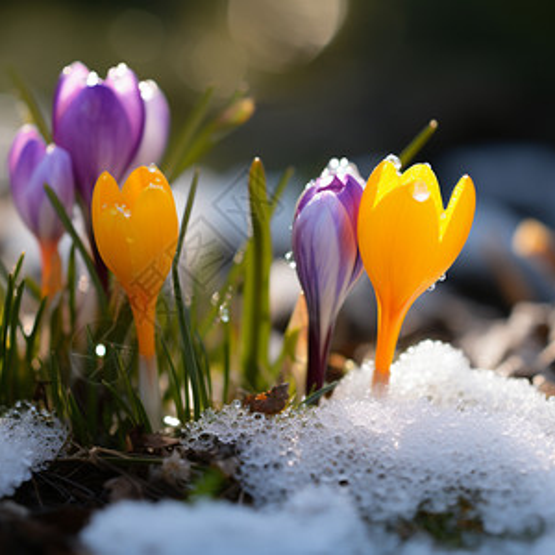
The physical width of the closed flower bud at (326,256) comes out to 2.1 centimetres.
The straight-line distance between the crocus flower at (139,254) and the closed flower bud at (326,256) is 6.1 centimetres.
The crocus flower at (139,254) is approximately 2.1 centimetres in width.
